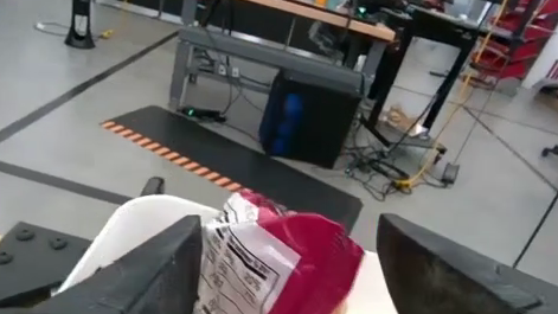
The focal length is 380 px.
Comparing point (x=299, y=116) and point (x=121, y=179), the more distant object is point (x=299, y=116).
Point (x=287, y=155) has a depth from the camera of 232 centimetres.
Along the camera's viewing axis, point (x=347, y=204) is 207 centimetres out.
The segment joining point (x=121, y=132) and point (x=121, y=179) has a length of 45 centimetres.
